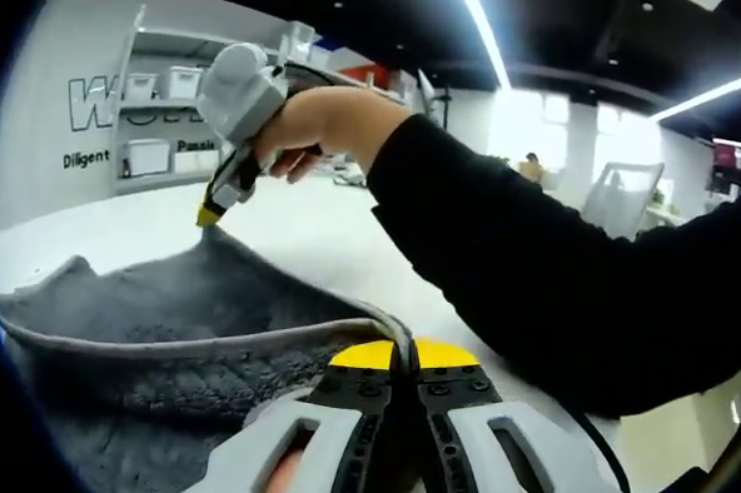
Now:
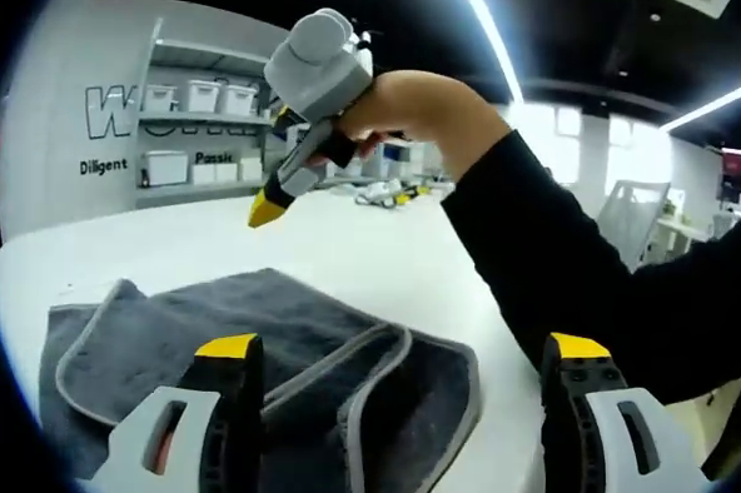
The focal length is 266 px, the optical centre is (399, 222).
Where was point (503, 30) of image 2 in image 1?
[492, 17]
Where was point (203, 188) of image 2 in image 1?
[184, 176]
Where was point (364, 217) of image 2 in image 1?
[341, 196]
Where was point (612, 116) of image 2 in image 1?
[601, 105]
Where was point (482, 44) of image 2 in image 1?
[469, 30]
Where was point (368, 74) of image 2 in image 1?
moved
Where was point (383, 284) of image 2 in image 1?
[349, 260]
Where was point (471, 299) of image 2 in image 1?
hidden
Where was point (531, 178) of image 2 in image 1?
moved
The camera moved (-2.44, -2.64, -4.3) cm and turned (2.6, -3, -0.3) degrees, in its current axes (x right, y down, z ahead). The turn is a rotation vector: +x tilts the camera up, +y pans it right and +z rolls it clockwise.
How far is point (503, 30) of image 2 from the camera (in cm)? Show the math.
Match in image 1: (492, 17)
Lens distortion: too large to triangulate
Estimated depth ≈ 272.8 cm
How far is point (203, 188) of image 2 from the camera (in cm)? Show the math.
Match in image 1: (184, 176)
Lens distortion: too large to triangulate
Estimated depth ≈ 178.7 cm
